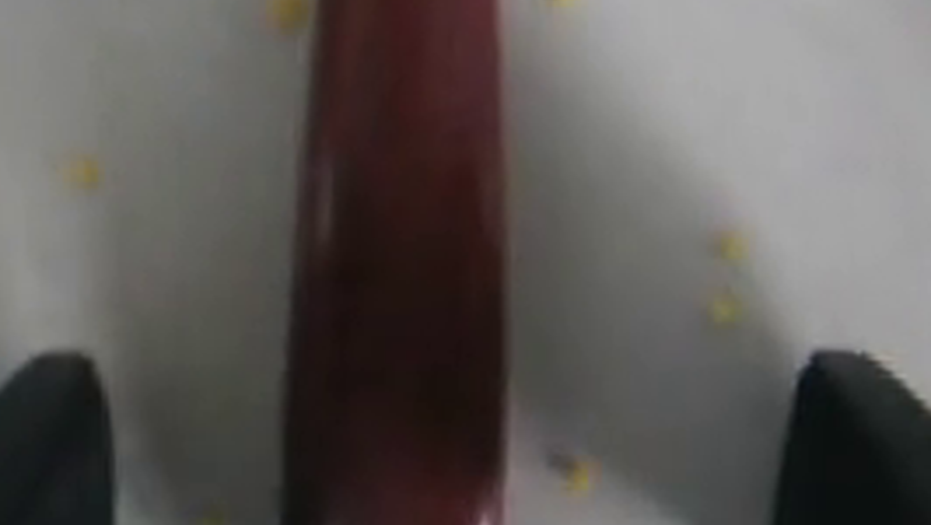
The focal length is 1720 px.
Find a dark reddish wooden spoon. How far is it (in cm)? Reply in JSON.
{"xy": [393, 414], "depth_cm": 12.3}
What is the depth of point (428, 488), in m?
0.123
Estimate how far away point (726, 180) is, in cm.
12.5
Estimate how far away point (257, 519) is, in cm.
12.9
